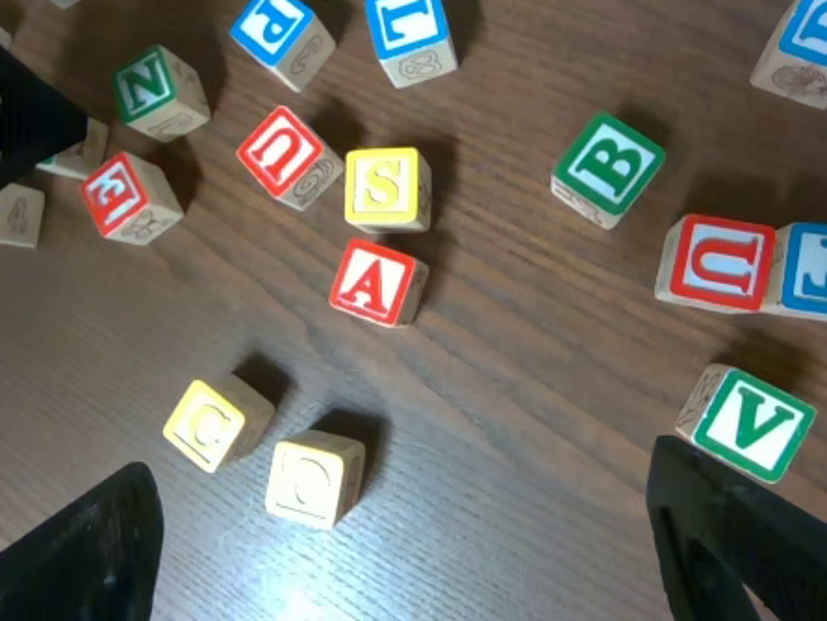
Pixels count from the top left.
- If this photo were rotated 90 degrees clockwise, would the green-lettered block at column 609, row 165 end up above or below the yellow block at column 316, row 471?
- Below
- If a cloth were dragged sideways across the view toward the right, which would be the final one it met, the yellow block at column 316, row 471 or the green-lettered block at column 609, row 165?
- The green-lettered block
